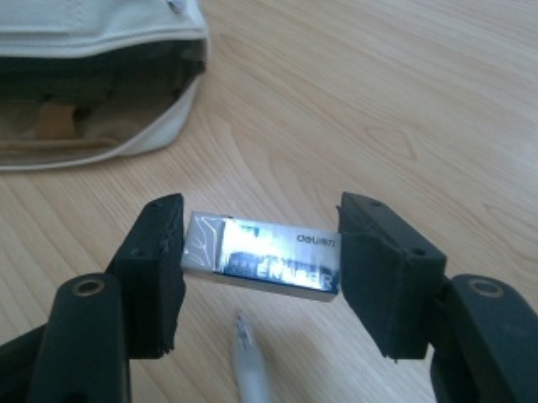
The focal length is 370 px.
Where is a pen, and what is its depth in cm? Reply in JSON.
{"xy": [251, 376], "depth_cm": 13.5}
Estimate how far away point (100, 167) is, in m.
0.204
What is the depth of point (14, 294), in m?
0.169
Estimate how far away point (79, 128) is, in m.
0.203
